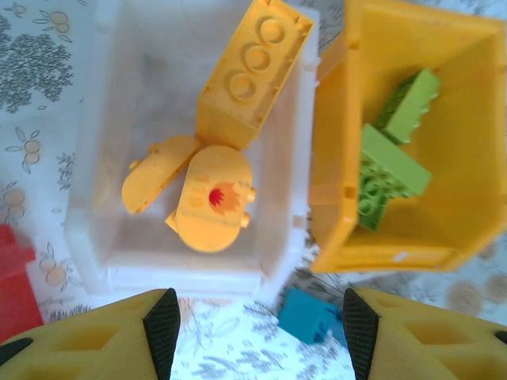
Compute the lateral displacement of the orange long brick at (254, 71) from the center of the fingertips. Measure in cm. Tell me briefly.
For the orange long brick at (254, 71): 0.3 cm to the left.
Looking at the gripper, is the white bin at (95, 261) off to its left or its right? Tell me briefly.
Going by the photo, left.
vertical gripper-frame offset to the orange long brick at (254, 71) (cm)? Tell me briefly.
5.9 cm up relative to the gripper axis.
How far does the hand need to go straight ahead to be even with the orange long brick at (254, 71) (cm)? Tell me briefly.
Still 8.4 cm.
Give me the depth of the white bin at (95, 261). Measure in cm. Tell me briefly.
Roughly 16.5 cm from the viewpoint.
